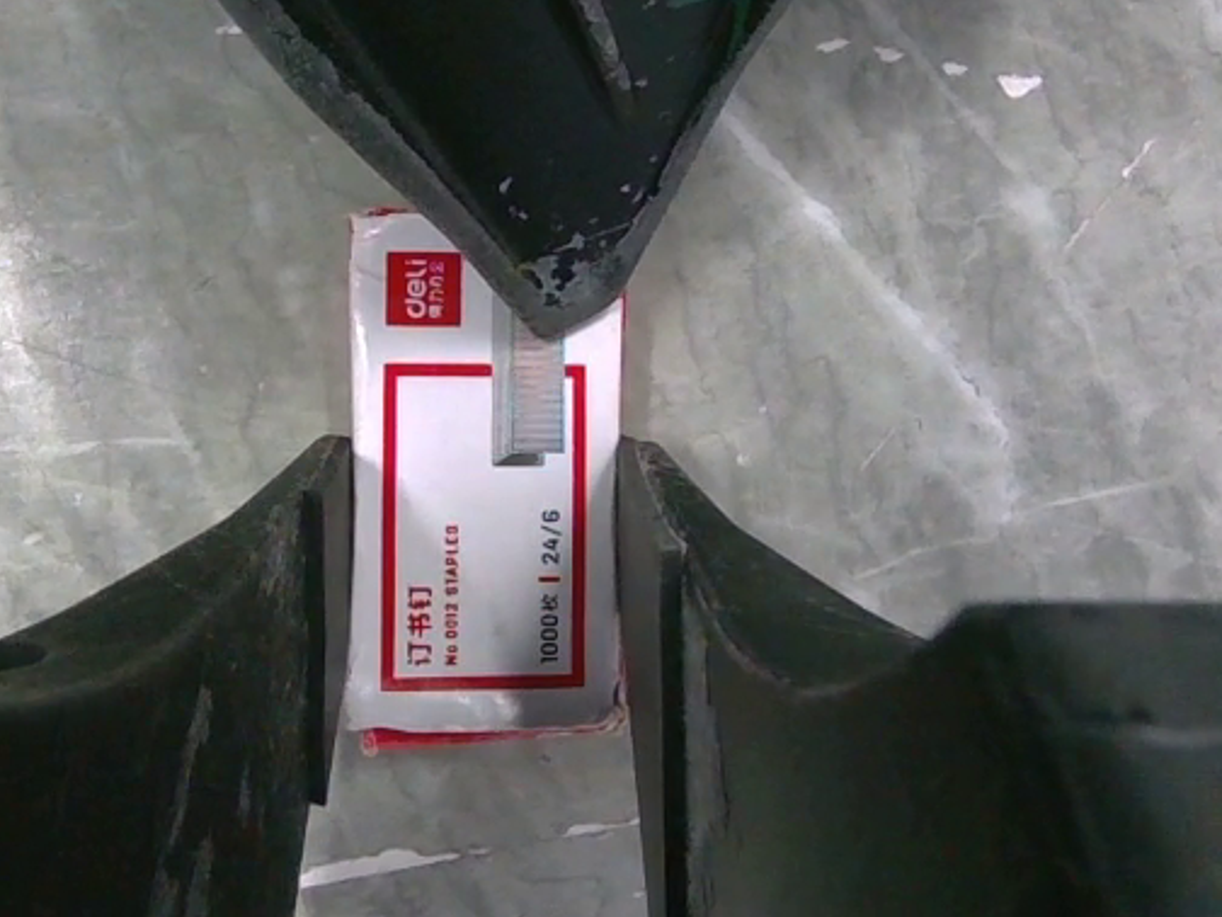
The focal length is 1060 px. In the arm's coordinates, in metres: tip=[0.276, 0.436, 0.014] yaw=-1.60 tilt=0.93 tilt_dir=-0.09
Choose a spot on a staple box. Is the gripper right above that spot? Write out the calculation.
Staple box: pixel (481, 559)
Going straight down, the gripper lands at: (492, 464)
Error right in the picture ≈ -0.002 m
Error up in the picture ≈ -0.012 m
Picture right, in the arm's axes = (cos(yaw), sin(yaw)) = (cos(-1.60), sin(-1.60)) = (-0.029, -1.000)
Picture up, in the arm's axes = (-sin(yaw), cos(yaw)) = (1.000, -0.029)
Move = error right * picture right + error up * picture up = -0.002 * (-0.029, -1.000) + (-0.012) * (1.000, -0.029) = (-0.012, 0.002) m
Goal = tip + move = (0.276, 0.436) + (-0.012, 0.002) = (0.264, 0.438) m
Distance to move = sqrt((-0.012)^2 + 0.002^2) = 0.012 m
Lined up (within 0.02 m)? 0.012 < 0.02, so yes
